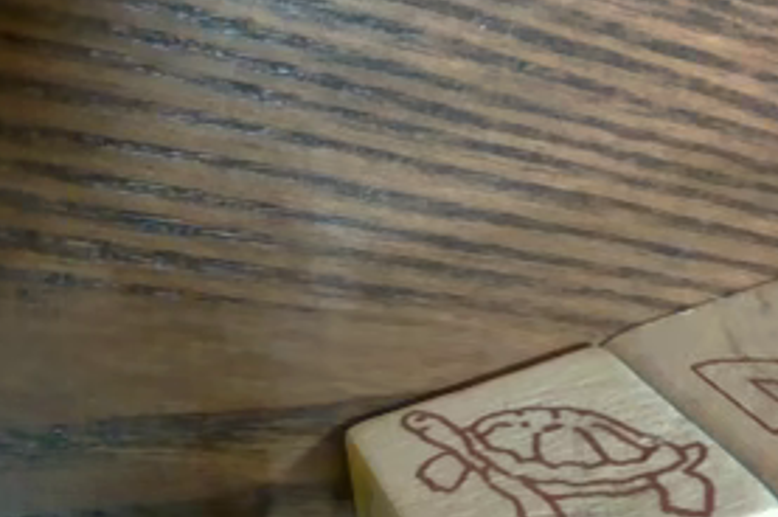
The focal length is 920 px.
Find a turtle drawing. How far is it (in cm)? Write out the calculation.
Position in the image: (546, 453)
Edge pixels: (417, 472), (700, 472)
Size in pixels = 700 − 417 = 283 px
Actual size ≈ 2.6 cm
Distance = focal length × actual size ÷ size in pixels = 920 × 2.6 ÷ 283 = 8.5 cm
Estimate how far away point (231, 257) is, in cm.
8.3
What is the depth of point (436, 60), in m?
0.081
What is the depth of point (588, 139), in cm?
8.9
